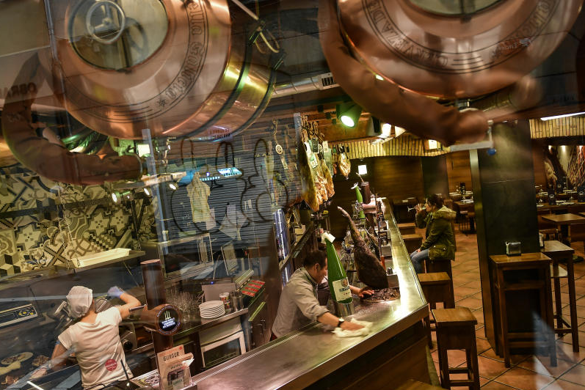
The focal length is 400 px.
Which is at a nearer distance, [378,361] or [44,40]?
[44,40]

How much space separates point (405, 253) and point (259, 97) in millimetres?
2809

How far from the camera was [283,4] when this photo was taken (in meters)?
1.48

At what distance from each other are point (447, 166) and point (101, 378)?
18.0ft

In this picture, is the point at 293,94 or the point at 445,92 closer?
the point at 445,92

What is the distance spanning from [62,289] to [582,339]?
4862mm

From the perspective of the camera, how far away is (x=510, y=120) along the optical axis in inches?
55.2

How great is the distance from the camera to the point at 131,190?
88.8 inches

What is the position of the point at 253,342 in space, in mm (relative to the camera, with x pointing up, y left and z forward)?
(-1264, 336, 3385)

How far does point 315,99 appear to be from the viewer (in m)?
1.78

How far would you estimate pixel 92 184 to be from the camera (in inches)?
74.4

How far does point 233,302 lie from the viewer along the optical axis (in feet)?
10.3

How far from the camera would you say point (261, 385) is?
166cm

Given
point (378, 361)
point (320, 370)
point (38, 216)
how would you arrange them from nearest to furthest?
point (320, 370), point (378, 361), point (38, 216)

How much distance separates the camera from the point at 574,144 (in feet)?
6.58

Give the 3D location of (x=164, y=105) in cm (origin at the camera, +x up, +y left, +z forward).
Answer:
(32, 47, 143)

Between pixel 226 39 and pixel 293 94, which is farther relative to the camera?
pixel 293 94

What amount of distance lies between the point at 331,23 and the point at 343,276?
156cm

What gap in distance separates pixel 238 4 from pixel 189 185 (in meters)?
1.28

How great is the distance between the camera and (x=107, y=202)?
14.3 ft

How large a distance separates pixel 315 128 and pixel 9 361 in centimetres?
335

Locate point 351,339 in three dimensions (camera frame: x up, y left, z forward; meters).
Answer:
(-0.74, -0.30, 2.04)

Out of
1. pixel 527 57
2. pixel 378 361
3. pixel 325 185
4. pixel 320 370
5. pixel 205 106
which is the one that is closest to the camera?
pixel 527 57
